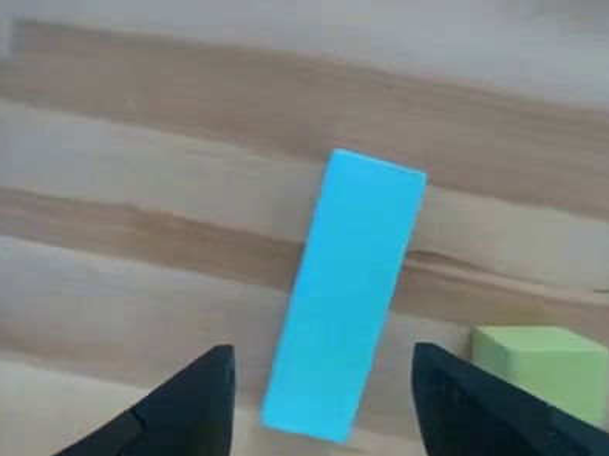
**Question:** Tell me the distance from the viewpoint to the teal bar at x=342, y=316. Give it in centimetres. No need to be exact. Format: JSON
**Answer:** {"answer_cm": 16}

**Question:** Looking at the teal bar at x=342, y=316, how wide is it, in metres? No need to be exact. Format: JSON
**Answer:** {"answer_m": 0.03}

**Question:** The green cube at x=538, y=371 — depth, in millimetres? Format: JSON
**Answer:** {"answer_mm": 147}

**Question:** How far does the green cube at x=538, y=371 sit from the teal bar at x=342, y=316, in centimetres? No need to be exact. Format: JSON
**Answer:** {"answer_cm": 6}

